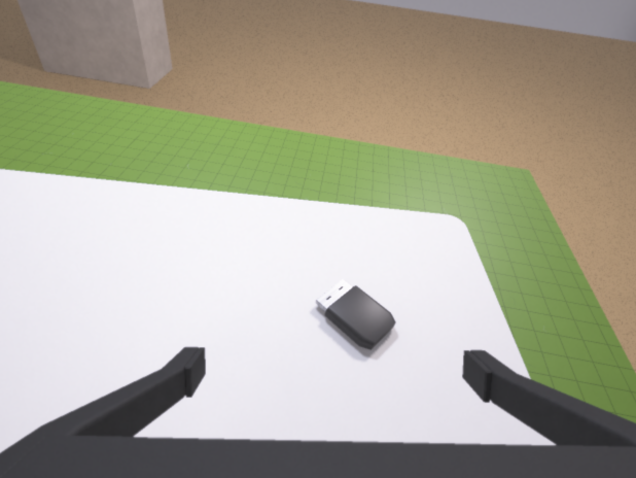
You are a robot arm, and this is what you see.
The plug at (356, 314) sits 21.8 centimeters from the camera.
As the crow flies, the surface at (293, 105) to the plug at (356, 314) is 191.4 centimeters.
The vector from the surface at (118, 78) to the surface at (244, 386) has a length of 218.6 centimeters.
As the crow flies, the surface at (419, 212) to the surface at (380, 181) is 5.0 centimeters.
